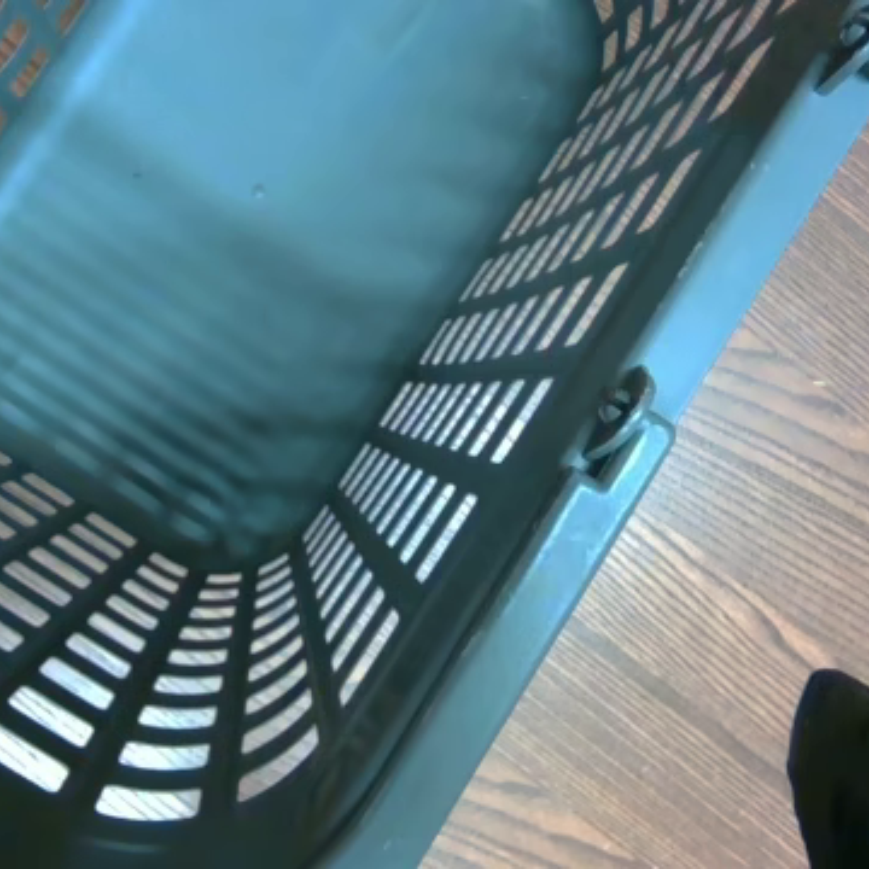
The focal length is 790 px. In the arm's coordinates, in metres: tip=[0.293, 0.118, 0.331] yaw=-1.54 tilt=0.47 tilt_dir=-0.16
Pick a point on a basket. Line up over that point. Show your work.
Basket: at (109, 370)
Where the gripper would land: (307, 501)
Offset right in the image: about -0.103 m
Offset up in the image: about 0.067 m
Image right, in the arm's axes = (cos(yaw), sin(yaw)) = (cos(-1.54), sin(-1.54)) = (0.031, -1.000)
Image up, in the arm's axes = (-sin(yaw), cos(yaw)) = (1.000, 0.031)
Move = offset right * image right + offset up * image up = -0.103 * (0.031, -1.000) + 0.067 * (1.000, 0.031) = (0.064, 0.105) m
Goal = tip + move = (0.293, 0.118) + (0.064, 0.105) = (0.357, 0.223) m
Distance to move = sqrt(0.064^2 + 0.105^2) = 0.123 m
Lined up already (within 0.02 m)? 0.123 >= 0.02, so no
